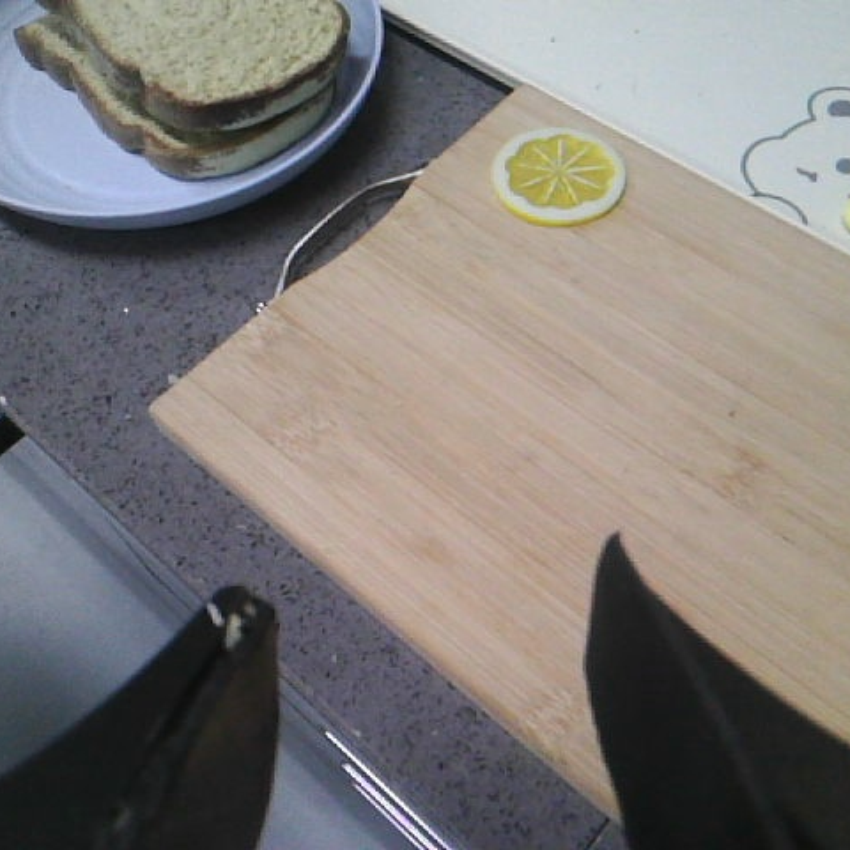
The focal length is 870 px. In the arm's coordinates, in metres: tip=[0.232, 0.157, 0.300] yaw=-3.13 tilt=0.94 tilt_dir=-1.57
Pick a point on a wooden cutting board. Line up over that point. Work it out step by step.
Wooden cutting board: pixel (487, 394)
Spot straight below the gripper: (430, 839)
Error right in the image ≈ 0.026 m
Error up in the image ≈ 0.150 m
Image right, in the arm's axes = (cos(yaw), sin(yaw)) = (cos(-3.13), sin(-3.13)) = (-1.000, -0.012)
Image up, in the arm's axes = (-sin(yaw), cos(yaw)) = (0.012, -1.000)
Move = error right × image right + error up × image up = 0.026 × (-1.000, -0.012) + 0.150 × (0.012, -1.000) = (-0.024, -0.150) m
New position = tip + move = (0.232, 0.157) + (-0.024, -0.150) = (0.208, 0.007) m
Length of the move = √((-0.024)² + (-0.150)²) = 0.152 m
Lined up before the move (within 0.02 m)? 0.152 ≥ 0.02, so no
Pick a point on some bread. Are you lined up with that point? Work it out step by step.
Bread: pixel (192, 154)
Spot straight below the gripper: (430, 839)
Error right in the image ≈ -0.100 m
Error up in the image ≈ 0.275 m
Image right, in the arm's axes = (cos(yaw), sin(yaw)) = (cos(-3.13), sin(-3.13)) = (-1.000, -0.012)
Image up, in the arm's axes = (-sin(yaw), cos(yaw)) = (0.012, -1.000)
Move = error right × image right + error up × image up = -0.100 × (-1.000, -0.012) + 0.275 × (0.012, -1.000) = (0.103, -0.274) m
New position = tip + move = (0.232, 0.157) + (0.103, -0.274) = (0.335, -0.117) m
Length of the move = √(0.103² + (-0.274)²) = 0.293 m
Lined up (within 0.02 m)? 0.293 ≥ 0.02, so no
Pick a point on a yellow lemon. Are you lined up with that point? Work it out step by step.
Yellow lemon: pixel (558, 176)
Spot straight below the gripper: (430, 839)
Error right in the image ≈ 0.063 m
Error up in the image ≈ 0.257 m
Image right, in the arm's axes = (cos(yaw), sin(yaw)) = (cos(-3.13), sin(-3.13)) = (-1.000, -0.012)
Image up, in the arm's axes = (-sin(yaw), cos(yaw)) = (0.012, -1.000)
Move = error right × image right + error up × image up = 0.063 × (-1.000, -0.012) + 0.257 × (0.012, -1.000) = (-0.060, -0.258) m
New position = tip + move = (0.232, 0.157) + (-0.060, -0.258) = (0.172, -0.101) m
Length of the move = √((-0.060)² + (-0.258)²) = 0.265 m
Lined up (within 0.02 m)? 0.265 ≥ 0.02, so no
